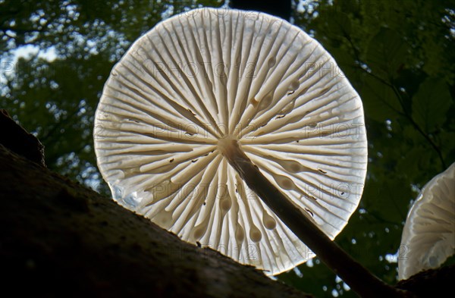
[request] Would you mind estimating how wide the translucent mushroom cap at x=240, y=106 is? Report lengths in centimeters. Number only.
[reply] 5.8
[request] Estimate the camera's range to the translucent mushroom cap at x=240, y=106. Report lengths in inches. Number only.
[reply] 5.7
